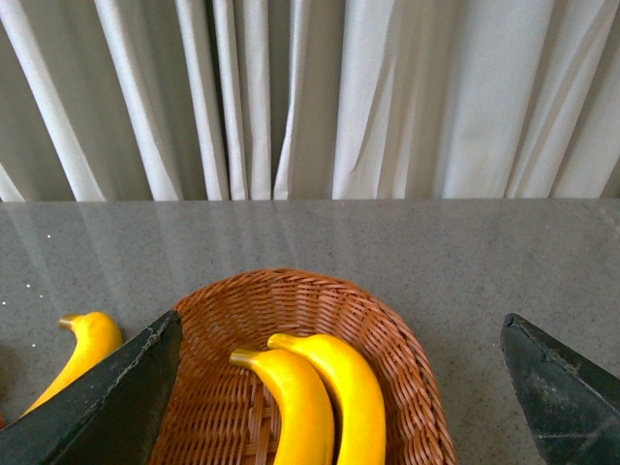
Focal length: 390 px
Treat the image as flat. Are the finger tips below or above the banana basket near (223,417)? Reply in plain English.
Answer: The finger tips appear above the banana basket near (223,417) in the image.
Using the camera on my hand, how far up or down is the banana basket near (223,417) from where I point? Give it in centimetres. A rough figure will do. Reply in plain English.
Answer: I'd say 22 centimetres down.
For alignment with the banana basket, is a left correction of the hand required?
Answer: yes
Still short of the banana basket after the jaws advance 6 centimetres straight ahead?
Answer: yes
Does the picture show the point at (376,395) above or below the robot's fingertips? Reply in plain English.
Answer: In the picture, the point at (376,395) is below the robot's fingertips.
